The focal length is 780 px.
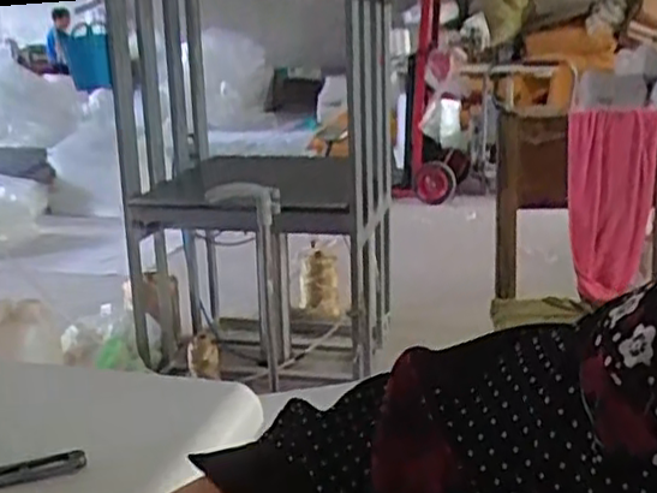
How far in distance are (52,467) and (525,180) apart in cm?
117.4

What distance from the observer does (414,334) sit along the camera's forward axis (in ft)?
9.52

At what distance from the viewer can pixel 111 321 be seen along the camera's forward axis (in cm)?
225.0

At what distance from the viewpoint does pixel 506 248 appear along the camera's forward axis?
1559mm

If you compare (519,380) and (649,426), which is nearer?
(649,426)

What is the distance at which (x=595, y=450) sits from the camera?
26.6 centimetres

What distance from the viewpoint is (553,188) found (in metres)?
1.56

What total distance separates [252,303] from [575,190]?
1444 millimetres

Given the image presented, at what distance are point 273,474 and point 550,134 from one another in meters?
1.32

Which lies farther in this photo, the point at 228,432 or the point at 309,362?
the point at 309,362

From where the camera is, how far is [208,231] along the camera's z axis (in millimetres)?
2167

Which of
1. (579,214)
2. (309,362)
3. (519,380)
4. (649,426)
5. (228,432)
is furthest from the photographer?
(309,362)

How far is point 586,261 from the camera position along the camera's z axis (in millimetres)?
1535

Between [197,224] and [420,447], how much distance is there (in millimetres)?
1809

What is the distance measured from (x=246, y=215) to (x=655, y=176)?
1076 millimetres

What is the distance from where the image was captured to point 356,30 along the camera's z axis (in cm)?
162.9

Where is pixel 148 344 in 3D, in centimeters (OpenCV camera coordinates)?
(-50.8, 27.7, 222.3)

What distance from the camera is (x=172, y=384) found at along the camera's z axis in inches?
25.84

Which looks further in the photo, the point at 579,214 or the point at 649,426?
the point at 579,214

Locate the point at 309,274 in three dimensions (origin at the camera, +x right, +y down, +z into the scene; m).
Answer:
(-0.061, 0.090, 2.481)

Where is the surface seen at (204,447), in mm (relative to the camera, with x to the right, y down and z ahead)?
(-97, 158, 617)

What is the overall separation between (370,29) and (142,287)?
101.7 centimetres

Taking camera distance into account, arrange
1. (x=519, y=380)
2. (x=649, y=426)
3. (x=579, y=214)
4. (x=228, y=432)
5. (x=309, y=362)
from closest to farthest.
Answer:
1. (x=649, y=426)
2. (x=519, y=380)
3. (x=228, y=432)
4. (x=579, y=214)
5. (x=309, y=362)
